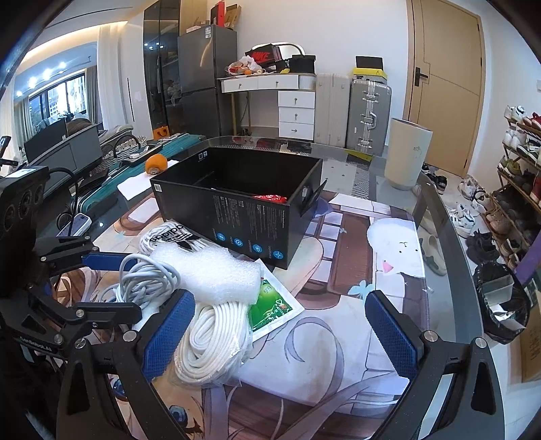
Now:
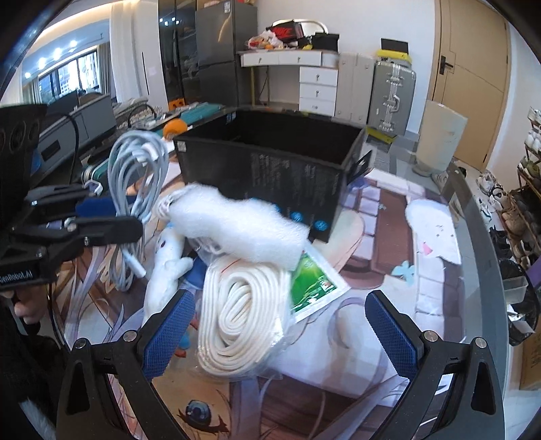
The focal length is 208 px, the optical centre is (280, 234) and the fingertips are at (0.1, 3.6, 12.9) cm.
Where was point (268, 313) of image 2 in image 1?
[228, 331]
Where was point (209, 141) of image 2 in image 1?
[179, 184]
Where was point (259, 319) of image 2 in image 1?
[220, 336]
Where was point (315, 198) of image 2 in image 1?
[269, 232]
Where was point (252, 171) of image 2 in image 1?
[216, 210]
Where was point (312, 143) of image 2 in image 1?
[275, 176]
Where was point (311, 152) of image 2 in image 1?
[271, 186]
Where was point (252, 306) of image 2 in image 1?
[215, 326]
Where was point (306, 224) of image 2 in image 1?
[261, 259]
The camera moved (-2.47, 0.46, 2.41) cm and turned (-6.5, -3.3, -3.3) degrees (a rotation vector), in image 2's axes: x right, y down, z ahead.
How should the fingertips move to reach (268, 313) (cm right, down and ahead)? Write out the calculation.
Match in image 1: (228, 331)
Lens distortion: too large to triangulate
Depth ≈ 11.2 cm
Right of the camera ≈ -0.7 cm
Down from the camera ≈ 4.4 cm
Offset = (right, down, depth) − fingertips = (-0.7, 4.4, 11.2) − (0.1, 3.6, 12.9) = (-0.8, 0.8, -1.7) cm
If I closed now, would that point be between the fingertips? yes
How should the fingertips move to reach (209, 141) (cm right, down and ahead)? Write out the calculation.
Match in image 1: (179, 184)
Lens distortion: too large to triangulate
Depth ≈ 16.3 cm
Right of the camera ≈ -6.3 cm
Down from the camera ≈ -8.2 cm
Offset = (right, down, depth) − fingertips = (-6.3, -8.2, 16.3) − (0.1, 3.6, 12.9) = (-6.4, -11.8, 3.4) cm
If I closed now, would that point be between the fingertips? no
